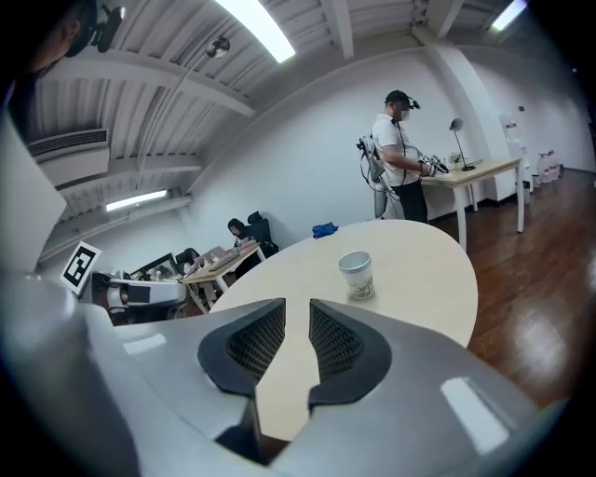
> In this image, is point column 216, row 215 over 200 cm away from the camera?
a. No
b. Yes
b
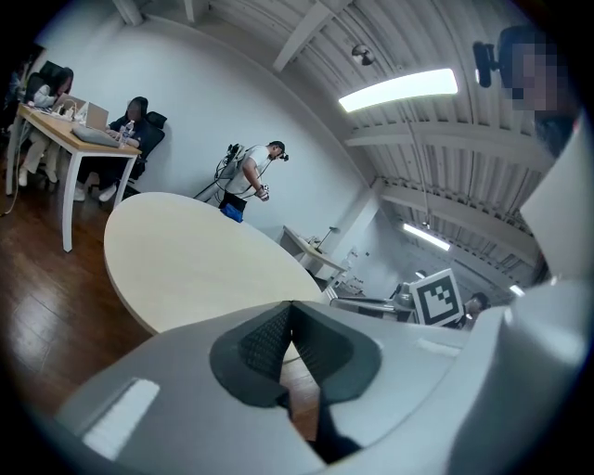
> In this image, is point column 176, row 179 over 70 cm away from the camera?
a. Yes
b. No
a
